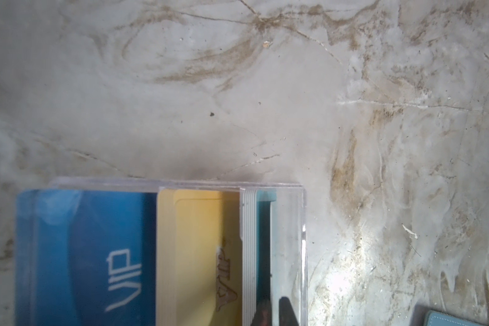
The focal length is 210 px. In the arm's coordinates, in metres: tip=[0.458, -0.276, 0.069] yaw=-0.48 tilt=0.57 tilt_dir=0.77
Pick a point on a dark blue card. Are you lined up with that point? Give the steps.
Dark blue card: at (88, 271)
Spot straight below the gripper: (256, 275)
Offset right in the image ≈ -0.068 m
Offset up in the image ≈ 0.024 m
Image right, in the arm's axes = (cos(yaw), sin(yaw)) = (cos(-0.48), sin(-0.48)) = (0.887, -0.462)
Image up, in the arm's axes = (-sin(yaw), cos(yaw)) = (0.462, 0.887)
Move = offset right × image right + offset up × image up = -0.068 × (0.887, -0.462) + 0.024 × (0.462, 0.887) = (-0.049, 0.053) m
Target = tip + move = (0.458, -0.276) + (-0.049, 0.053) = (0.409, -0.223) m
Distance to move = √((-0.049)² + 0.053²) = 0.072 m
Lined up (within 0.02 m)? 0.072 ≥ 0.02, so no
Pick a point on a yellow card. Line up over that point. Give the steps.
Yellow card: at (199, 255)
Spot straight below the gripper: (256, 275)
Offset right in the image ≈ -0.032 m
Offset up in the image ≈ 0.025 m
Image right, in the arm's axes = (cos(yaw), sin(yaw)) = (cos(-0.48), sin(-0.48)) = (0.887, -0.462)
Image up, in the arm's axes = (-sin(yaw), cos(yaw)) = (0.462, 0.887)
Move = offset right × image right + offset up × image up = -0.032 × (0.887, -0.462) + 0.025 × (0.462, 0.887) = (-0.017, 0.037) m
Target = tip + move = (0.458, -0.276) + (-0.017, 0.037) = (0.441, -0.239) m
Distance to move = √((-0.017)² + 0.037²) = 0.041 m
Lined up before the move (within 0.02 m)? 0.041 ≥ 0.02, so no
